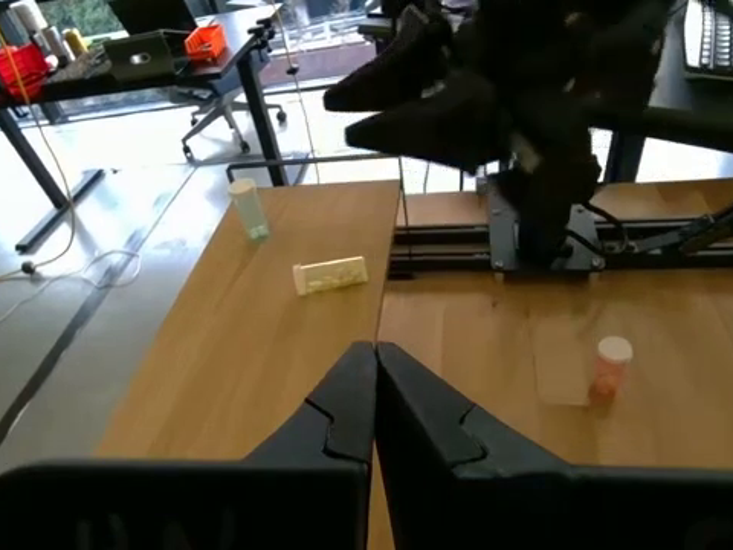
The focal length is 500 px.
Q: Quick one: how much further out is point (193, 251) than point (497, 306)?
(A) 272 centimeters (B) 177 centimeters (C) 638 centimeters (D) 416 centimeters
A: B
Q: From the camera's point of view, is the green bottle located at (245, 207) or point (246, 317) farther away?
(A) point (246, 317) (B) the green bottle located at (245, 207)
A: B
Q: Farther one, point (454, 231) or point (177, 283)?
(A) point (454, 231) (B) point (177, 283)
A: B
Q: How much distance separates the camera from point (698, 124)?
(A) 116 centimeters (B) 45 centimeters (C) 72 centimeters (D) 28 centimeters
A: C
